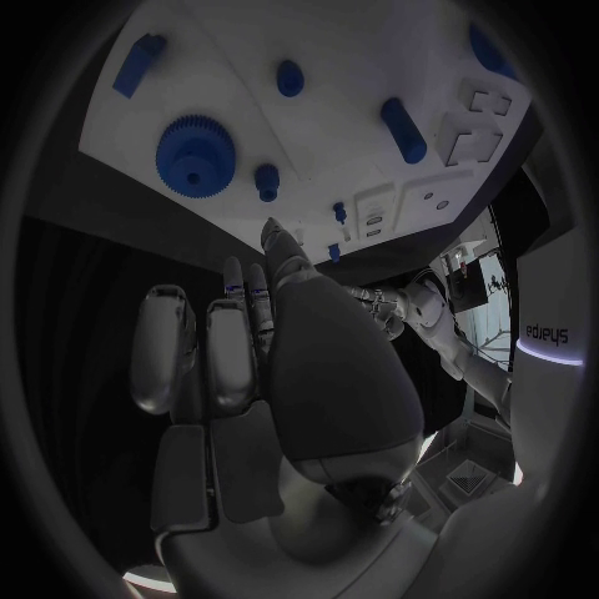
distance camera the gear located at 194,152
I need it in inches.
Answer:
3.2
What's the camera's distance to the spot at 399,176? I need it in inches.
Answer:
6.0
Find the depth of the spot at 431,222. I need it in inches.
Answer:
9.6
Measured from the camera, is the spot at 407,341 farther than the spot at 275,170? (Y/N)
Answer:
Y
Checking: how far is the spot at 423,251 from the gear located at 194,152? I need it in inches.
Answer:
21.8
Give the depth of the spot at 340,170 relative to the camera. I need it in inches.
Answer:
5.7
